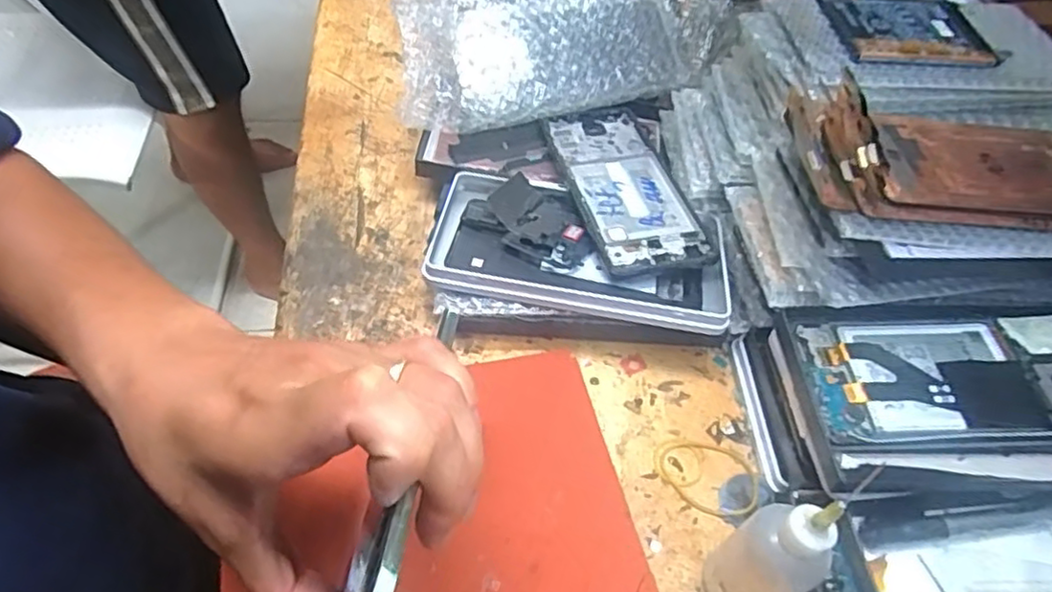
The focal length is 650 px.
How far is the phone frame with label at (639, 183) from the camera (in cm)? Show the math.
Edge pixels: (585, 114), (666, 271)
Physical span ≈ 12.1 cm
Apparent span = √((666 − 585)² + (271 − 114)²) = 177 px
Depth = focal length × physical span ÷ apparent span = 650 × 12.1 ÷ 177 = 44.4 cm
